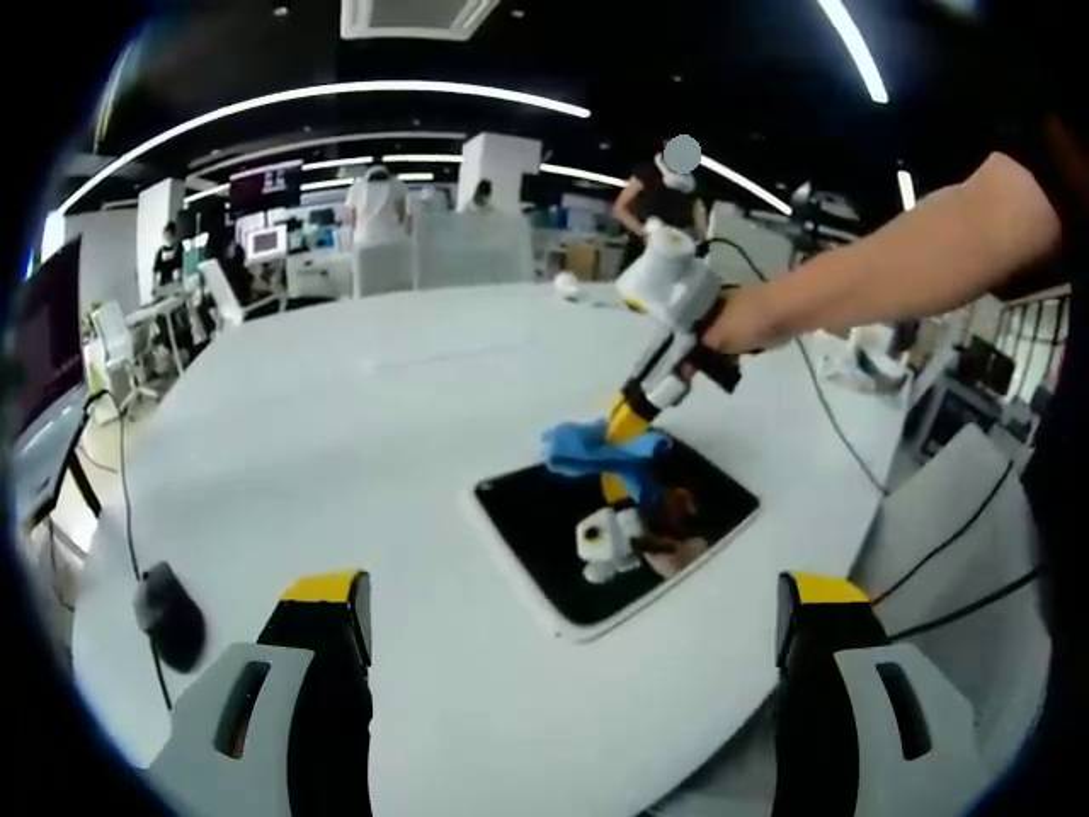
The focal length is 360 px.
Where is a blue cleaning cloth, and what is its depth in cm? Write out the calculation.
Location: (575, 450)
Edge pixels: (543, 446), (648, 468)
Span in the image = √((648 − 543)² + (468 − 446)²) = 107 px
Actual span ≈ 10.4 cm
Depth = focal length × actual span / span in the image = 360 × 10.4 / 107 = 35.0 cm
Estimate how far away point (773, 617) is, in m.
0.203
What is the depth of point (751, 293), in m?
0.273
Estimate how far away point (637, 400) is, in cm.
31.9
